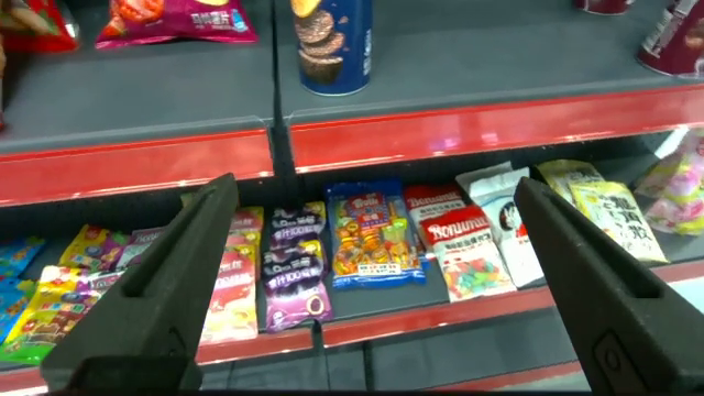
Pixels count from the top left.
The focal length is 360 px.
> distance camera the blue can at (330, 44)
It's about 0.273 m away.
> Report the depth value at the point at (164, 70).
It's about 0.343 m away.
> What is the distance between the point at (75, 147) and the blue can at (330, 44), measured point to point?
~0.215 m
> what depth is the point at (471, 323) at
Estimated at 1.014 m.
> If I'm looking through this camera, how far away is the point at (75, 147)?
Looks like 0.271 m.
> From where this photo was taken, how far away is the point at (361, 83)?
Somewhere near 0.303 m.
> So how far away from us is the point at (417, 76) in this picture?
Depth: 0.320 m.
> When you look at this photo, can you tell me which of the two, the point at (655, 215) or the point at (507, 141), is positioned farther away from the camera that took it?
The point at (655, 215).
